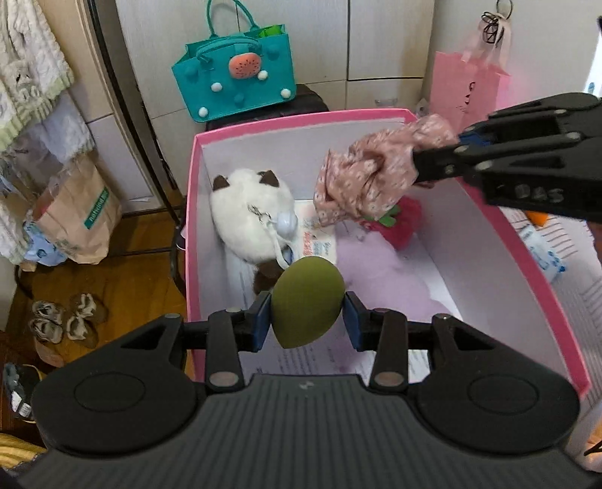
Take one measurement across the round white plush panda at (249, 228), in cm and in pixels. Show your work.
True size ≈ 7.7 cm
Edge pixels: (247, 261), (254, 171)
Size in the image = √((254 − 247)² + (261 − 171)²) = 90 px
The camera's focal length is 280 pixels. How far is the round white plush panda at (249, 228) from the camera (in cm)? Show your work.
Distance = focal length × true size ÷ size in the image = 280 × 7.7 ÷ 90 = 24.0 cm
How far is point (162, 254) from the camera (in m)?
1.06
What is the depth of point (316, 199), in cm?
18.0
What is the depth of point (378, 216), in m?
0.16
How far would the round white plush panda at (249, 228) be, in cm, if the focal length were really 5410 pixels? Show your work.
Distance = focal length × true size ÷ size in the image = 5410 × 7.7 ÷ 90 = 462.9 cm
